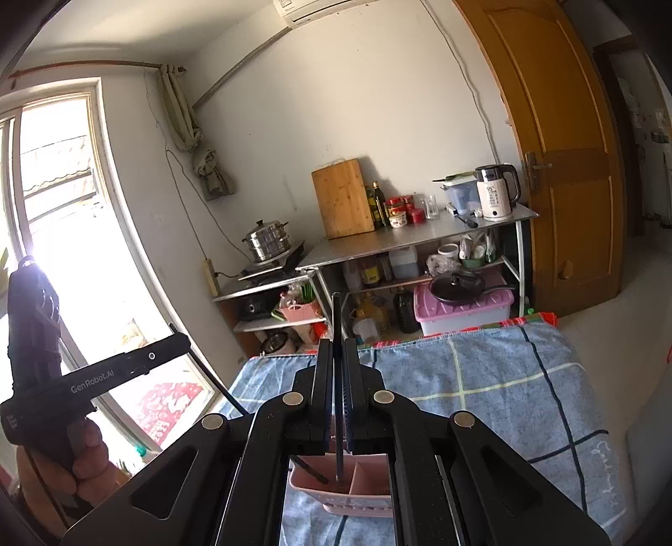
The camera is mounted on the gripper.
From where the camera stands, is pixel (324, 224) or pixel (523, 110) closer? Looking at pixel (324, 224) and pixel (523, 110), what sits nearer the lens is pixel (523, 110).
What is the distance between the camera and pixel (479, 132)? The depth of pixel (479, 132) is 1136 mm.
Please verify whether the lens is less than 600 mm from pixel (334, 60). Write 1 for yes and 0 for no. 0
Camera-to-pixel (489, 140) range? The distance between the lens and pixel (489, 140) is 1142 mm.
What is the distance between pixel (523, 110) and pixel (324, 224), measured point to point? distance from pixel (523, 110) to pixel (324, 224) is roughly 1332 mm
